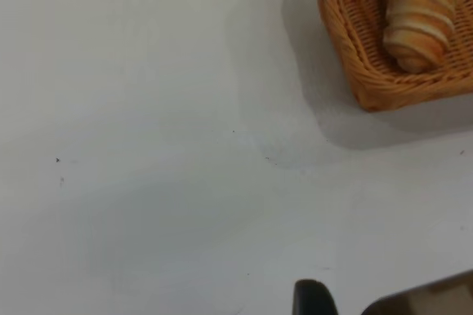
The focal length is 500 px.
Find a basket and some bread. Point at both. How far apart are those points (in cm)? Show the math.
Basket: at (381, 86), depth ≈ 38.6 cm
Bread: at (419, 30), depth ≈ 45.0 cm
Gap across the image ≈ 8.4 cm
Depth gap = 45.0 - 38.6 = 6.4 cm
Straight-line distance = √(gap across the image² + depth gap²) = √(8.4² + 6.4²) = 10.6 cm
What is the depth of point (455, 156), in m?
0.465
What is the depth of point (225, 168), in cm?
46.0
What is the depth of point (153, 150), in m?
0.467
